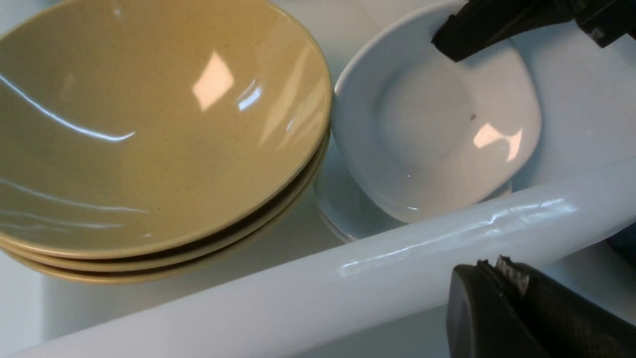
To bring the small white dish at (436,118) to the tan bowl at (166,92), is the motion to the right or to the left in the image?
Answer:
Left.
if the fingers only open to 8 centimeters, is the small white dish at (436,118) too wide for them?
Answer:
Yep.
